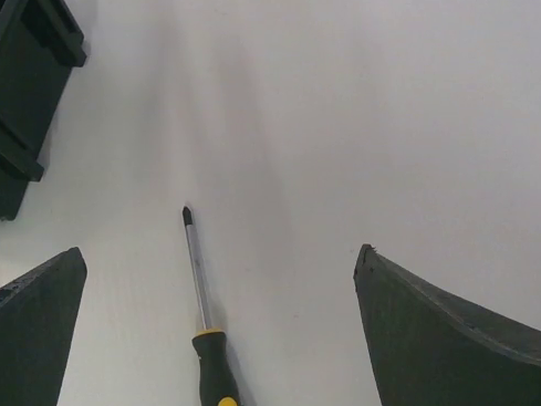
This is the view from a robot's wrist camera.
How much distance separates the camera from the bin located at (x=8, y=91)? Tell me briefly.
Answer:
About 25.4 cm from the camera.
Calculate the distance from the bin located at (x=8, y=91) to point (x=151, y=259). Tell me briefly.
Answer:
About 12.4 cm, straight-line.
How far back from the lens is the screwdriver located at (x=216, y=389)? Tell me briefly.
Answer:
Somewhere near 22.9 cm.
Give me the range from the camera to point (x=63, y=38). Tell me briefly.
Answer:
Estimated at 29.7 cm.
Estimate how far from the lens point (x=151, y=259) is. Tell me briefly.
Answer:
26.7 cm.
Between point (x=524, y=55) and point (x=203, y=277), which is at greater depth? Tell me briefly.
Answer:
Looks like point (x=524, y=55).
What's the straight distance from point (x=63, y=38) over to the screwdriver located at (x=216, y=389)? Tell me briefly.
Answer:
My estimate is 23.5 cm.
